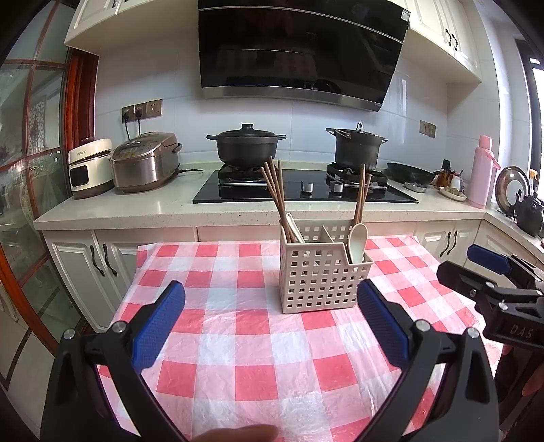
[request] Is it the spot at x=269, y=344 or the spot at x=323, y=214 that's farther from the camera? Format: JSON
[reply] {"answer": "spot at x=323, y=214"}
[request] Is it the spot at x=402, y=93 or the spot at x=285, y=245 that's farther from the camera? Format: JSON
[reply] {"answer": "spot at x=402, y=93"}
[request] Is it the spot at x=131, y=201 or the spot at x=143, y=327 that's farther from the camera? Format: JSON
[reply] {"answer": "spot at x=131, y=201"}
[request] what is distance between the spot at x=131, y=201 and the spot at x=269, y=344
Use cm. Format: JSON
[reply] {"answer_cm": 63.3}
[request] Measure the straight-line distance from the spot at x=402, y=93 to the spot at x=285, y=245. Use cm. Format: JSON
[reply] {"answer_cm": 134.1}
